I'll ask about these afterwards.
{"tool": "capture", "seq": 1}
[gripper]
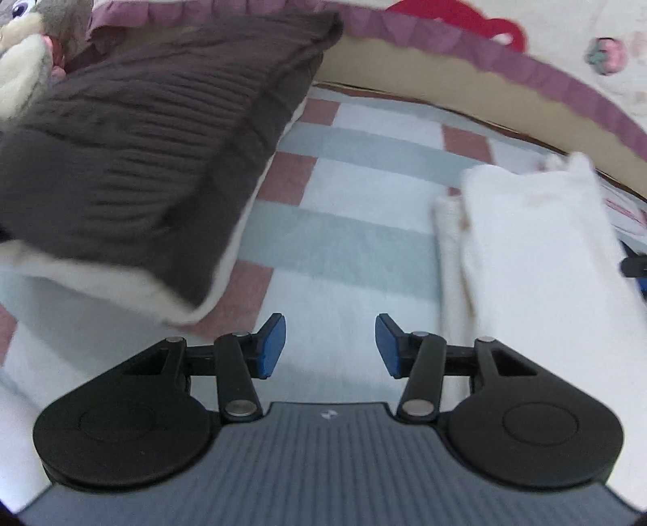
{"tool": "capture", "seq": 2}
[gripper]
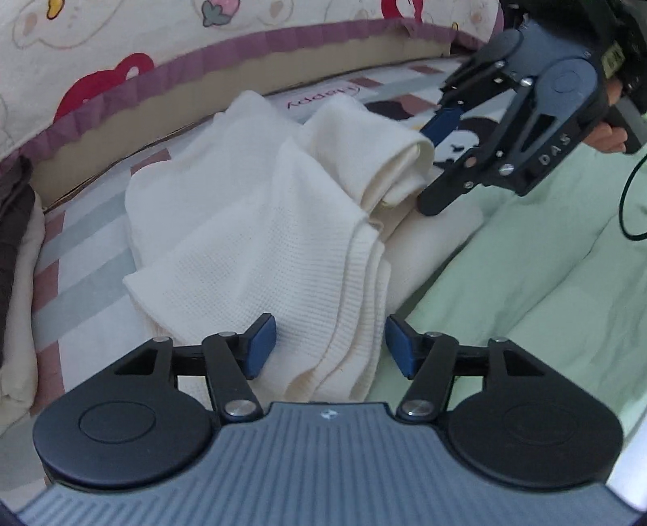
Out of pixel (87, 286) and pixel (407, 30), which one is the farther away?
pixel (407, 30)
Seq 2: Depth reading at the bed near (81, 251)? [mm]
317 mm
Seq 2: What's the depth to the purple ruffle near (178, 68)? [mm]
364 mm
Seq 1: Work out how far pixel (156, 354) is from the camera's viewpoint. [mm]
82 mm
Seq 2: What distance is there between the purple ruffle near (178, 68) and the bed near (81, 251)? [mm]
319 mm
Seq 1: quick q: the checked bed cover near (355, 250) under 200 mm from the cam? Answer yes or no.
no
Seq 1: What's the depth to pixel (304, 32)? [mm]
262 mm
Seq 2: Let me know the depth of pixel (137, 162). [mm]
419 mm
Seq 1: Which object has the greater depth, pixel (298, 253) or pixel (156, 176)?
pixel (298, 253)
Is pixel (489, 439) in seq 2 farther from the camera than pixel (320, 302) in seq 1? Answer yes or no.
no
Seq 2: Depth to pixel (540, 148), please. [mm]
111 mm
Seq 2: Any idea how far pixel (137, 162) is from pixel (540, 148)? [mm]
542 mm
